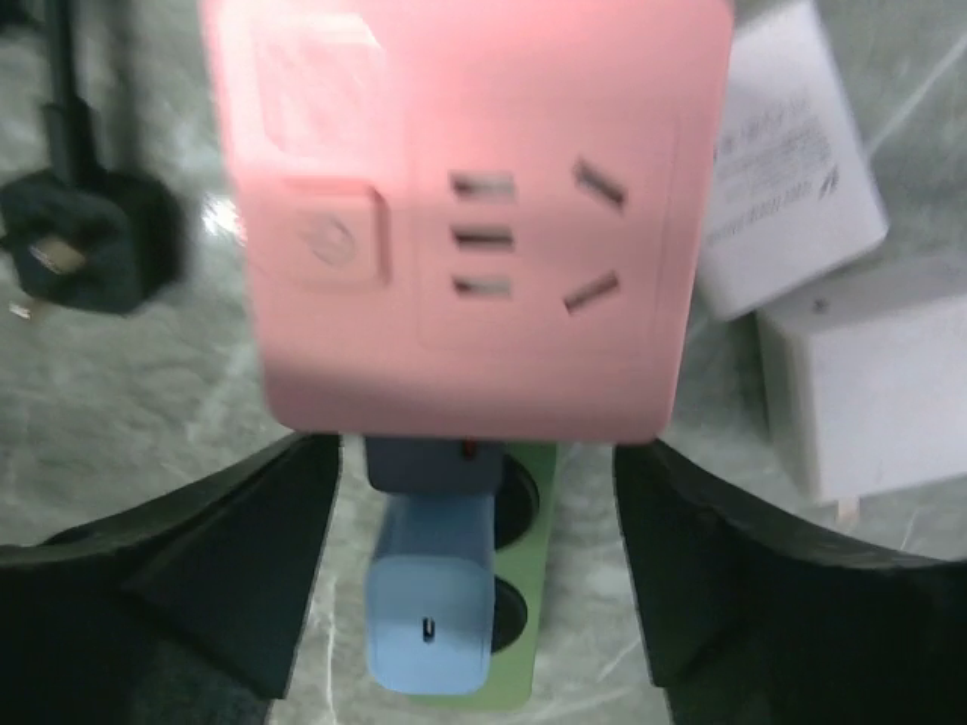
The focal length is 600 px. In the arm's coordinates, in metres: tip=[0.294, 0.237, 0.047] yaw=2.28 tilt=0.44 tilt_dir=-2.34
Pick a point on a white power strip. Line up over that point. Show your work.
White power strip: pixel (865, 351)
Going straight down, the gripper lands at: (473, 432)
Gap right in the picture ≈ 0.097 m
Gap up in the picture ≈ 0.019 m
Picture right, in the arm's axes = (cos(yaw), sin(yaw)) = (cos(2.28), sin(2.28)) = (-0.651, 0.759)
Picture up, in the arm's axes = (-sin(yaw), cos(yaw)) = (-0.759, -0.651)
Move = gap right * picture right + gap up * picture up = 0.097 * (-0.651, 0.759) + 0.019 * (-0.759, -0.651) = (-0.078, 0.061) m
Goal = tip + move = (0.294, 0.237) + (-0.078, 0.061) = (0.216, 0.298) m
Distance to move = sqrt((-0.078)^2 + 0.061^2) = 0.099 m
Lined up already (within 0.02 m)? 0.099 >= 0.02, so no
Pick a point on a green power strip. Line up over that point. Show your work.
Green power strip: pixel (522, 562)
Going straight down, the gripper lands at: (473, 432)
Gap right in the picture ≈ 0.013 m
Gap up in the picture ≈ -0.052 m
Picture right, in the arm's axes = (cos(yaw), sin(yaw)) = (cos(2.28), sin(2.28)) = (-0.651, 0.759)
Picture up, in the arm's axes = (-sin(yaw), cos(yaw)) = (-0.759, -0.651)
Move = gap right * picture right + gap up * picture up = 0.013 * (-0.651, 0.759) + (-0.052) * (-0.759, -0.651) = (0.031, 0.044) m
Goal = tip + move = (0.294, 0.237) + (0.031, 0.044) = (0.325, 0.281) m
Distance to move = sqrt(0.031^2 + 0.044^2) = 0.054 m
Lined up already (within 0.02 m)? 0.054 >= 0.02, so no
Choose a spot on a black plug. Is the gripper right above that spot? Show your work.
Black plug: pixel (101, 219)
Going straight down, the gripper lands at: (473, 432)
Gap right in the picture ≈ -0.092 m
Gap up in the picture ≈ 0.050 m
Picture right, in the arm's axes = (cos(yaw), sin(yaw)) = (cos(2.28), sin(2.28)) = (-0.651, 0.759)
Picture up, in the arm's axes = (-sin(yaw), cos(yaw)) = (-0.759, -0.651)
Move = gap right * picture right + gap up * picture up = -0.092 * (-0.651, 0.759) + 0.050 * (-0.759, -0.651) = (0.022, -0.102) m
Goal = tip + move = (0.294, 0.237) + (0.022, -0.102) = (0.316, 0.135) m
Distance to move = sqrt(0.022^2 + (-0.102)^2) = 0.104 m
Lined up (within 0.02 m)? 0.104 >= 0.02, so no
